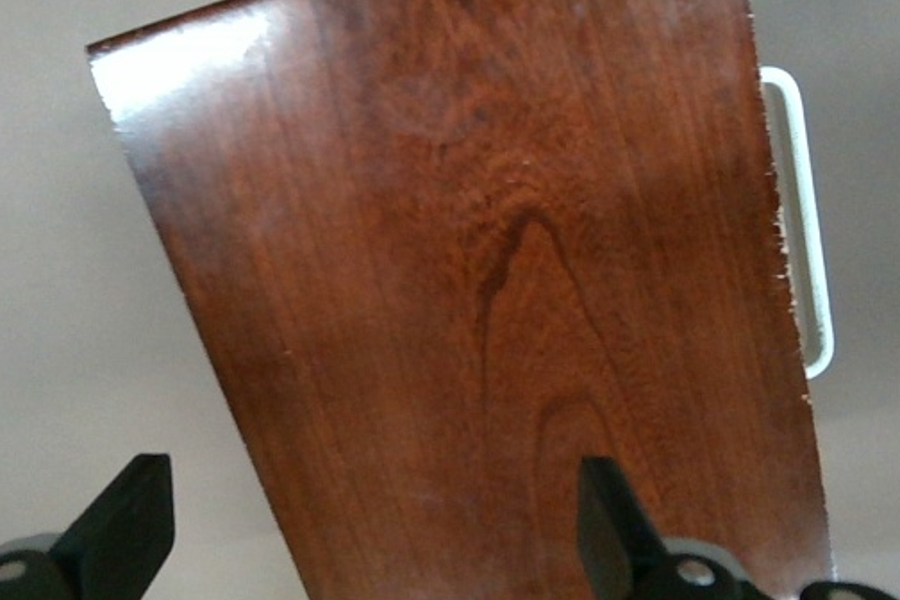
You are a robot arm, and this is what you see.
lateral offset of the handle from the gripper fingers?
right 17.8 centimetres
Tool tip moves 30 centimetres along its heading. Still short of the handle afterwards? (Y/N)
N
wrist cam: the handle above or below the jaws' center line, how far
up 11.5 centimetres
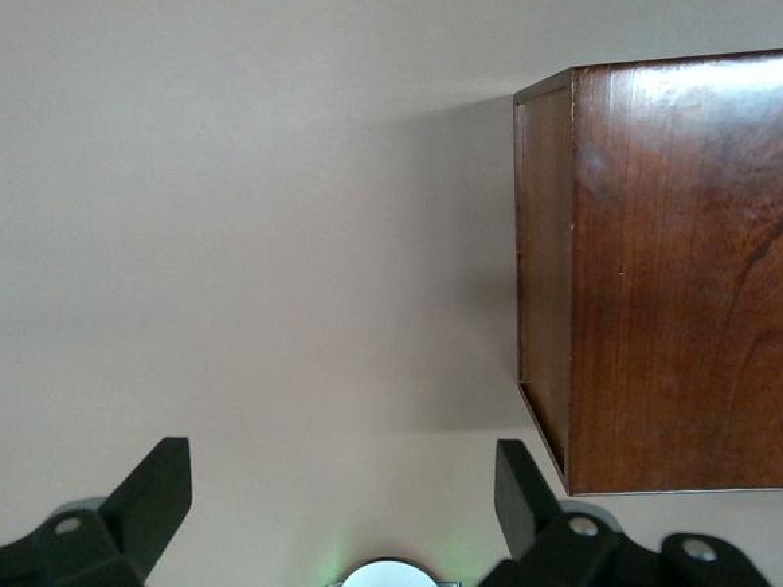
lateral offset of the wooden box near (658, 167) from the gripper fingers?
right 21.5 centimetres
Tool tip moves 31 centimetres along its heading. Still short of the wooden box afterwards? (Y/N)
N
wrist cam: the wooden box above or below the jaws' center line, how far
up 11.8 centimetres
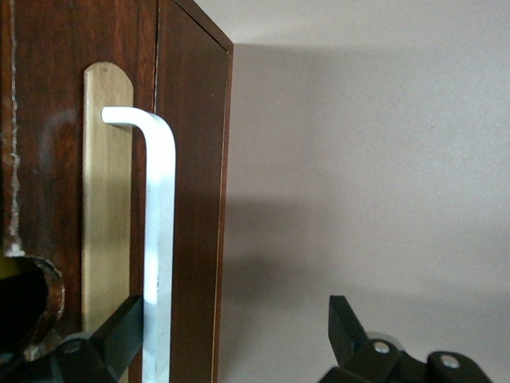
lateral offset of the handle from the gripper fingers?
left 3.3 centimetres
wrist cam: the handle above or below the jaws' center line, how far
up 8.7 centimetres
